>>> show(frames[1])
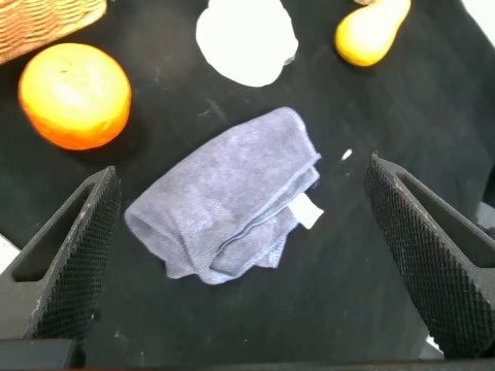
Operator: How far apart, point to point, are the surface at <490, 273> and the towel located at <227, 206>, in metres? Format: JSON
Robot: {"estimate_m": 0.210}
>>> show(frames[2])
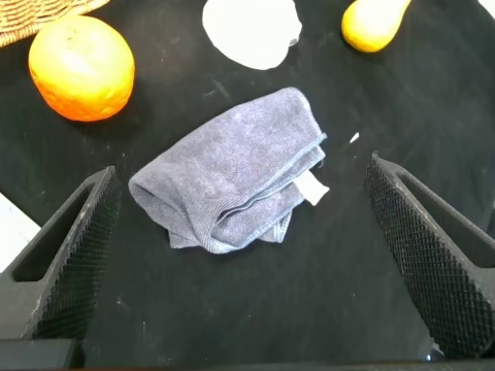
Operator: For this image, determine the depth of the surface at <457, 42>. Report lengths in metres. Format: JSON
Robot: {"estimate_m": 0.570}
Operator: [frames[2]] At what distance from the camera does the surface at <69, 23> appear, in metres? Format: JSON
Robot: {"estimate_m": 0.205}
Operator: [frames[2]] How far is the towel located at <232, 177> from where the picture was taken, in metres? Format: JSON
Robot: {"estimate_m": 0.278}
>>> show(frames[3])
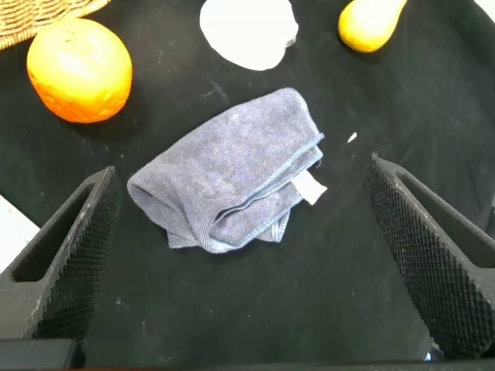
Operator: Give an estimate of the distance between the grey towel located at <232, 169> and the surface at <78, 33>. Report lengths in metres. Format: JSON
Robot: {"estimate_m": 0.151}
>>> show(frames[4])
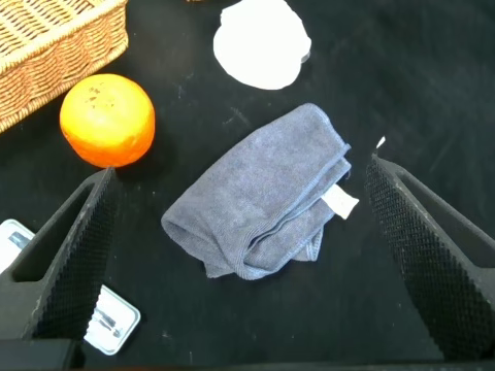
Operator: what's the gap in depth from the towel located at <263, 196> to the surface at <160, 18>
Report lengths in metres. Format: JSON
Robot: {"estimate_m": 0.060}
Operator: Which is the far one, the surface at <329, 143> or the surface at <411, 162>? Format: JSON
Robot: {"estimate": "surface at <411, 162>"}
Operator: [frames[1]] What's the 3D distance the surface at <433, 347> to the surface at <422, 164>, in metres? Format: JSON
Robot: {"estimate_m": 0.222}
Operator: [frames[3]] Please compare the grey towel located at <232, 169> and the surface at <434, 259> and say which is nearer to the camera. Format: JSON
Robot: {"estimate": "surface at <434, 259>"}
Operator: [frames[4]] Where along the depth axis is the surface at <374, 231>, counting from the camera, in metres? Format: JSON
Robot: {"estimate_m": 0.341}
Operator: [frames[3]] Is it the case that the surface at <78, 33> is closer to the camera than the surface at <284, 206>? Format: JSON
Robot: {"estimate": true}
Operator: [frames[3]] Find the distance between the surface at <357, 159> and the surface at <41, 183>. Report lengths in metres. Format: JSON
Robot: {"estimate_m": 0.315}
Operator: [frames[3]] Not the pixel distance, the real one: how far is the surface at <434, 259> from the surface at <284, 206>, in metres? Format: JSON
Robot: {"estimate_m": 0.204}
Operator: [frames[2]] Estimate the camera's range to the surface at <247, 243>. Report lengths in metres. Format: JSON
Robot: {"estimate_m": 0.263}
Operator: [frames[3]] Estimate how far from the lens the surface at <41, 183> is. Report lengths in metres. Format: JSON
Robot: {"estimate_m": 0.230}
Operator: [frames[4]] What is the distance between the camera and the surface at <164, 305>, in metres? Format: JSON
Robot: {"estimate_m": 0.251}
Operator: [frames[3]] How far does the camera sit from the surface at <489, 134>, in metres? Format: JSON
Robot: {"estimate_m": 0.525}
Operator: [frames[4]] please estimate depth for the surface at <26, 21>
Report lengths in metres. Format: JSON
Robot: {"estimate_m": 0.296}
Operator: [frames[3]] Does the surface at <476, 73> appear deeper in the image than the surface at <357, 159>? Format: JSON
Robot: {"estimate": true}
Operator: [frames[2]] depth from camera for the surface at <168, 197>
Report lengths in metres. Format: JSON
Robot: {"estimate_m": 0.237}
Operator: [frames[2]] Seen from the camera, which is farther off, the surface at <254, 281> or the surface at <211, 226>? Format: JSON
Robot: {"estimate": "surface at <254, 281>"}
